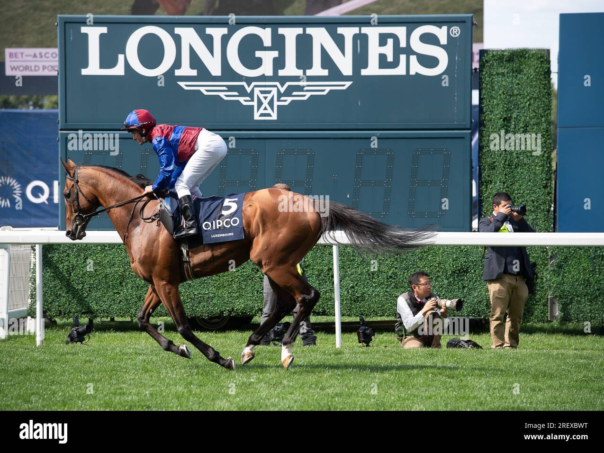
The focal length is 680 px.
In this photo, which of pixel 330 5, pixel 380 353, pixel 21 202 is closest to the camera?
pixel 380 353

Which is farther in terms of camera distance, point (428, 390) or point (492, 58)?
point (492, 58)

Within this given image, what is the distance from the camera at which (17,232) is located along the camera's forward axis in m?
6.17

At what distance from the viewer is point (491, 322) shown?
634 centimetres

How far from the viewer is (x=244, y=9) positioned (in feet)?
83.5

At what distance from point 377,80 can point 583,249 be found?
2.86 metres

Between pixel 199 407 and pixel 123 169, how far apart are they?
4.14m

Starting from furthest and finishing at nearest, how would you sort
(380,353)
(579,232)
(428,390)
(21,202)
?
1. (21,202)
2. (579,232)
3. (380,353)
4. (428,390)

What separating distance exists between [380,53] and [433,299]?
9.15 ft

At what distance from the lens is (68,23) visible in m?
7.19

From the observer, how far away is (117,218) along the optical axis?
503cm

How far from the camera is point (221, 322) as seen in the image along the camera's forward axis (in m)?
7.76

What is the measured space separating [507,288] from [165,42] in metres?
4.29

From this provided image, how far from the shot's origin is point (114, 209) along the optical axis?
5043mm

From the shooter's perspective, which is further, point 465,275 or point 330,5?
point 330,5

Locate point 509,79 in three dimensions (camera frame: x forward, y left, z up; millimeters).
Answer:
(7416, -2280, 1616)

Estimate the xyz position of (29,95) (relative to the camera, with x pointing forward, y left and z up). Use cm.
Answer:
(2233, 900, 433)

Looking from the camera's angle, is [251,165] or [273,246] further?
[251,165]

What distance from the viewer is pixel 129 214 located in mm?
5003

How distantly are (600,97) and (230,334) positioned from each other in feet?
15.5

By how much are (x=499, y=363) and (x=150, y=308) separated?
105 inches

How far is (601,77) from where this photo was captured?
728 cm

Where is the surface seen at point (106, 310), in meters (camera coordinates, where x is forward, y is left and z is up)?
(7.27, 2.10, -0.91)
